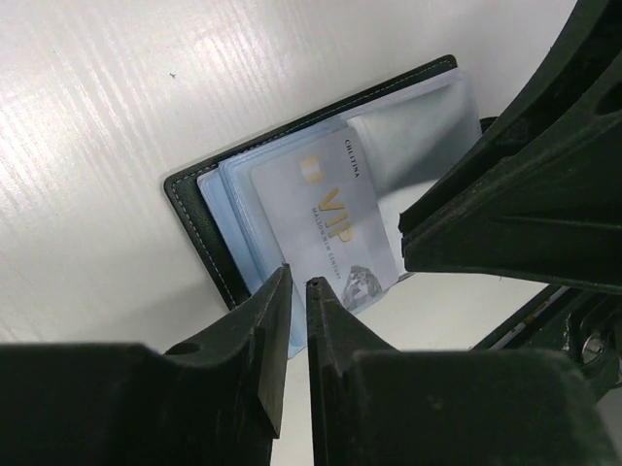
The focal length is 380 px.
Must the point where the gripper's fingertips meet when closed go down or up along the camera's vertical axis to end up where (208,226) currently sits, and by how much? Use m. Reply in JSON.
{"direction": "up", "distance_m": 0.023}

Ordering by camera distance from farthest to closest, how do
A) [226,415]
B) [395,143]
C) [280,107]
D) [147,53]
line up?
1. [395,143]
2. [280,107]
3. [147,53]
4. [226,415]

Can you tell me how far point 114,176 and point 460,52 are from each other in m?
0.18

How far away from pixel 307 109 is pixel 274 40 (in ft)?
0.10

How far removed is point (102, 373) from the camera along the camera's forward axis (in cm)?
3.2

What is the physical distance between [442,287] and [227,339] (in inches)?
7.19

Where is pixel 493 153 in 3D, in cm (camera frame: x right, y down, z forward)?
(6.5, -3.0, 13.7)

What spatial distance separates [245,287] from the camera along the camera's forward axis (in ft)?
0.56

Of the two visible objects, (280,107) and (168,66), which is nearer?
(168,66)

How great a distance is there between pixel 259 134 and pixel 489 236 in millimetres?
102

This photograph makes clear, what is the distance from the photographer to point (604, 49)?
0.376ft

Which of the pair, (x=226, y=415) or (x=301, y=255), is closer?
(x=226, y=415)

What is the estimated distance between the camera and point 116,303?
15.4cm

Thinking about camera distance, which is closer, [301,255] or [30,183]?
[30,183]

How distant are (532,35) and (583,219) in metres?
0.17

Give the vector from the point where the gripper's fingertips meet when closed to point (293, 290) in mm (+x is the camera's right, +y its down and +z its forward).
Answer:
(-3, 6, 28)

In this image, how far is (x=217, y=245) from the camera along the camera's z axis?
0.16 meters

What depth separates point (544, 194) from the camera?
0.12 meters

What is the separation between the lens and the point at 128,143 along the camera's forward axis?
14.4 cm

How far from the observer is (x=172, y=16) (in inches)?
5.61

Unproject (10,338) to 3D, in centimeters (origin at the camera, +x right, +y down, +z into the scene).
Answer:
(-11.3, 3.7, 14.0)

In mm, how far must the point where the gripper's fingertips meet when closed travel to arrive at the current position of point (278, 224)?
31

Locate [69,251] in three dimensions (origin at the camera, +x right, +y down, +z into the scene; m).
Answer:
(-0.092, 0.005, 0.143)

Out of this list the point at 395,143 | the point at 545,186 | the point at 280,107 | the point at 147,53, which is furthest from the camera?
the point at 395,143

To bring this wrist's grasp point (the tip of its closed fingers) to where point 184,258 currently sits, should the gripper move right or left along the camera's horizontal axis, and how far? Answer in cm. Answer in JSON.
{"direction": "left", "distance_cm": 4.9}

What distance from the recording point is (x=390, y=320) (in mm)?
222

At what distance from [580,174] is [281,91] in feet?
0.39
